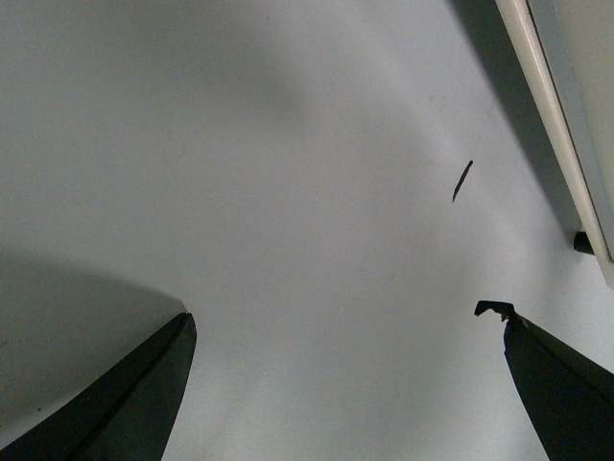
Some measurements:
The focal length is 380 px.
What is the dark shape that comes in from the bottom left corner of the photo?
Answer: It is one of the gripper's dark fingers.
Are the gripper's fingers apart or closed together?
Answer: The fingers are apart, with a wide gap between them.
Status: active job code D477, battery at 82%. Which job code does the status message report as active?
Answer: D477
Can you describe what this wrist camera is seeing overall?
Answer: The camera looks at a plain, pale grey surface that is mostly bare, with soft shadows and a few small specks. Dark gripper fingers reach in from the two bottom corners, and part of a light-coloured object with a straight edge shows at the upper right. A short dark mark stands out on the surface.
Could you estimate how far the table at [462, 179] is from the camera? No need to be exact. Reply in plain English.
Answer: The table at [462, 179] is at a depth of 18cm.
